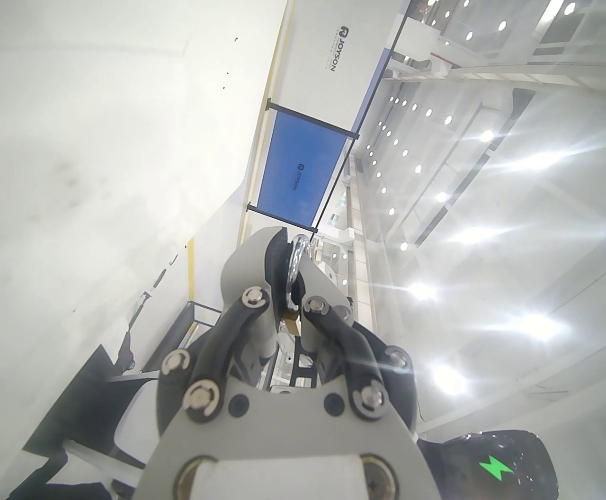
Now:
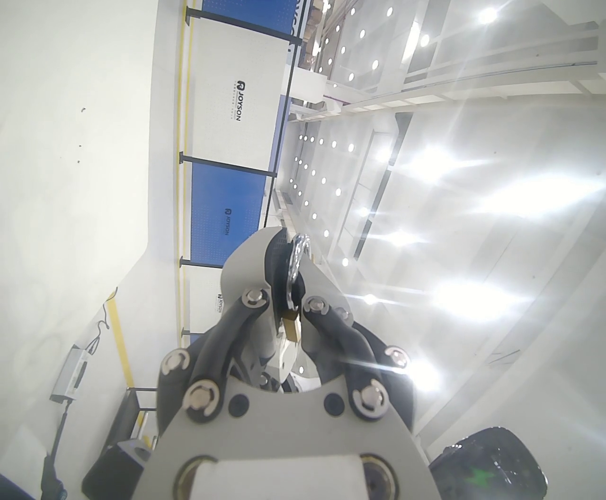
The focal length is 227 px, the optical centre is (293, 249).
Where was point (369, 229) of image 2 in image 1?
[442, 218]
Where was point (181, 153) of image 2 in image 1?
[268, 100]
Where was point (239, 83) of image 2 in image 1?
[343, 29]
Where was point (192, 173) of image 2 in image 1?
[275, 122]
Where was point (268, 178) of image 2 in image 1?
[348, 139]
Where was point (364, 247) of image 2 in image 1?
[430, 236]
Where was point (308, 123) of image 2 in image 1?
[405, 83]
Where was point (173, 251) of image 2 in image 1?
[243, 195]
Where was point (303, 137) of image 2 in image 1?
[394, 99]
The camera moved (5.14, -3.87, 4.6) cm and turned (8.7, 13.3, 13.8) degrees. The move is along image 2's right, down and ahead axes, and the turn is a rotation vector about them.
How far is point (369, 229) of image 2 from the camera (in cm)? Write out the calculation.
Match in image 1: (442, 218)
Lens distortion: small
Without the rotation = (442, 218) rotated by (-8.7, -13.3, -13.8) degrees = (368, 229)
Disparity in x = 368 - 369 = -1 px, too small to triangulate
Estimated depth ≈ 637.6 cm
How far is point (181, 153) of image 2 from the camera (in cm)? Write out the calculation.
Match in image 1: (268, 100)
Lens distortion: small
Without the rotation = (268, 100) rotated by (-8.7, -13.3, -13.8) degrees = (186, 153)
Disparity in x = 186 - 181 = 5 px, too small to triangulate
Estimated depth ≈ 266.6 cm
